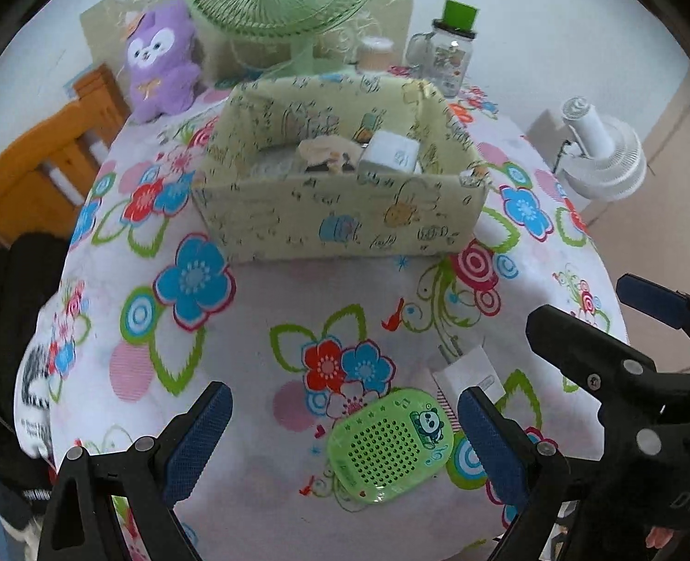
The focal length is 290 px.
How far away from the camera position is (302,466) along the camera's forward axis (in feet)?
0.569

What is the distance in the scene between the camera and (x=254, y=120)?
252 mm

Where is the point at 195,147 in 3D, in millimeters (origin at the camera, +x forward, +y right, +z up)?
(315, -199, 184)

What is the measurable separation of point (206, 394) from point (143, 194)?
1.031ft

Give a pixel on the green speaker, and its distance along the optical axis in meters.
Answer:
(391, 444), 0.178 meters

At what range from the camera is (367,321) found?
225mm

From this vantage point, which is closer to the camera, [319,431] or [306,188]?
[306,188]

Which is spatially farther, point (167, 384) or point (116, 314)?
point (116, 314)

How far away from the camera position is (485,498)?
0.162 metres

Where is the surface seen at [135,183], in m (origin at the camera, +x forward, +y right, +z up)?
(0.289, -0.279, 0.138)

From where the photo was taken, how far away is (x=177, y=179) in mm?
288

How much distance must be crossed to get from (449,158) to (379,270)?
0.381ft

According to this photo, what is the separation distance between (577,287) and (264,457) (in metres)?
0.369

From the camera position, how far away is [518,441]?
66 millimetres

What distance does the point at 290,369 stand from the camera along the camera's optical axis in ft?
0.673

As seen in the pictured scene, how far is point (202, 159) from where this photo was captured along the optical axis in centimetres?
16.5

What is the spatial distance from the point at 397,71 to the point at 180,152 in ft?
1.378

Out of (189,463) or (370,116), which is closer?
(189,463)
